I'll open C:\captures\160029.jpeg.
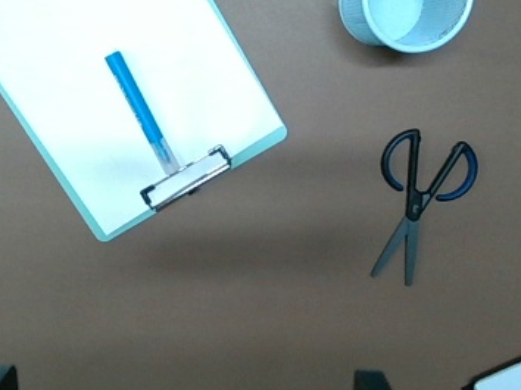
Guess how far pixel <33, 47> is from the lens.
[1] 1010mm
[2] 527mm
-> [2] 527mm
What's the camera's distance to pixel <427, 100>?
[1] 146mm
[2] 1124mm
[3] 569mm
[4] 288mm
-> [3] 569mm
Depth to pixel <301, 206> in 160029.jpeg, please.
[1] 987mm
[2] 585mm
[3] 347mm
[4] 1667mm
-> [2] 585mm
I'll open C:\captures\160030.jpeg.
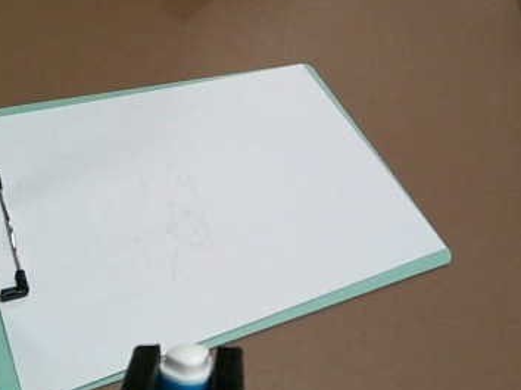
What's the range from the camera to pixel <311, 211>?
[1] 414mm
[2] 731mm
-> [1] 414mm
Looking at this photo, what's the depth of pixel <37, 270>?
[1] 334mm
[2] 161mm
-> [1] 334mm
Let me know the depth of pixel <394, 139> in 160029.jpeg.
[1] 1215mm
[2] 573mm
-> [2] 573mm
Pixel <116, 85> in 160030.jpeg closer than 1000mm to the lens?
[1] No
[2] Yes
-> [2] Yes
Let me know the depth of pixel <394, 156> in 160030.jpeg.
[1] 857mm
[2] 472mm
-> [2] 472mm
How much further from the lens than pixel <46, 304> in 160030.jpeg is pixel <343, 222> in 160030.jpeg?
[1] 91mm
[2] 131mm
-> [1] 91mm
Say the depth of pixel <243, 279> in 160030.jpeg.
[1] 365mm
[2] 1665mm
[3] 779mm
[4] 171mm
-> [1] 365mm
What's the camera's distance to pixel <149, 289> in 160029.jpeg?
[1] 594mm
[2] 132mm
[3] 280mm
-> [1] 594mm
